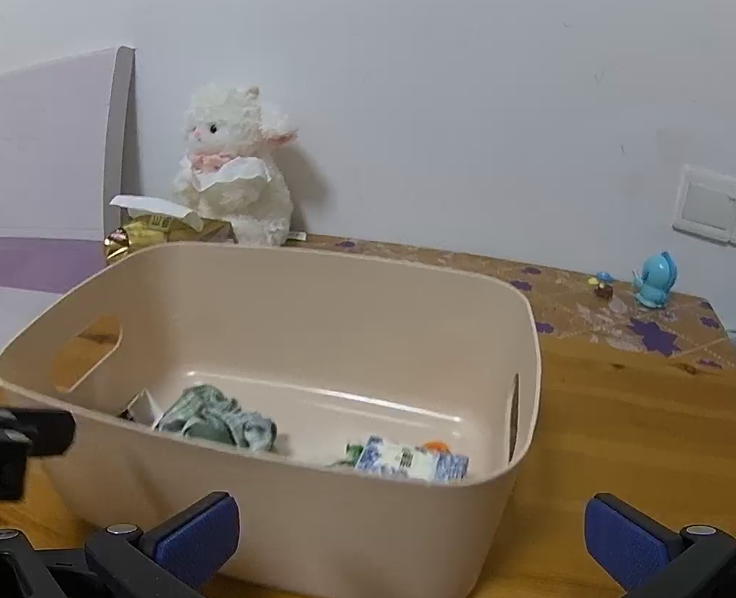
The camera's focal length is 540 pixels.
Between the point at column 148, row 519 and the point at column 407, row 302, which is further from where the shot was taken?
the point at column 407, row 302
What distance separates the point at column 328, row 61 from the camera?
66.8cm
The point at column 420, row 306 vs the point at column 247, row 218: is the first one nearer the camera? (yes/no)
yes
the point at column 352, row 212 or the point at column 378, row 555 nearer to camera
the point at column 378, row 555
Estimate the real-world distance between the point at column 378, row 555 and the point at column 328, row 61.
62.3cm
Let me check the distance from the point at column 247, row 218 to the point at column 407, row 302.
34.2cm
